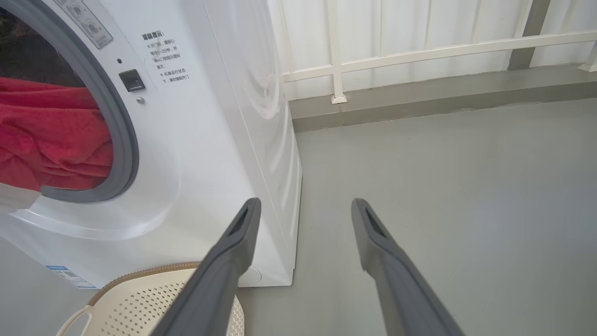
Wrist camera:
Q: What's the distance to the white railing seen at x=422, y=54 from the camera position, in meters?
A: 0.997 meters
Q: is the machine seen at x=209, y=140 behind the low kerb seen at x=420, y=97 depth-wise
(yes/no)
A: no
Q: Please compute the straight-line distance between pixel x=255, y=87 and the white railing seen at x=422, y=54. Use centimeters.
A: 98.2 centimeters
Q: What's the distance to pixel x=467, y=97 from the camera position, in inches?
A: 37.2 inches
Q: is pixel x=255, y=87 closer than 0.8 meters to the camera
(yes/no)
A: yes
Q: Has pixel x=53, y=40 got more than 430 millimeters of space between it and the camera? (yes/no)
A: no
